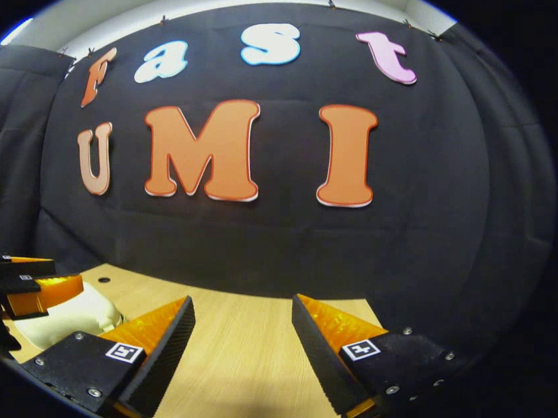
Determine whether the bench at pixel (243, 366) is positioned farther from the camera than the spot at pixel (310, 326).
yes
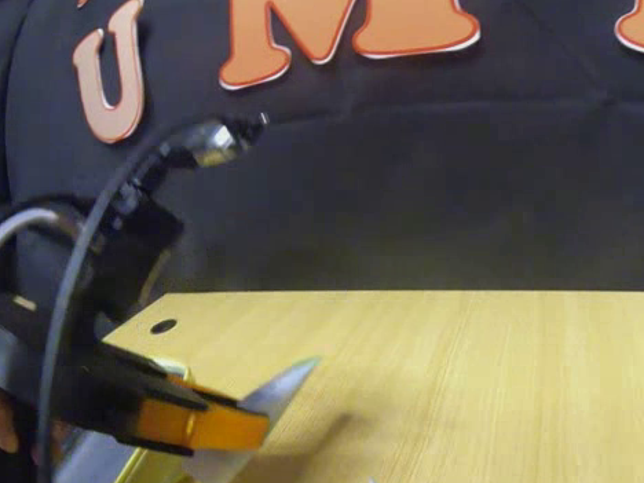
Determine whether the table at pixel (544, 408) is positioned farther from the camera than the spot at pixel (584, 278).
no
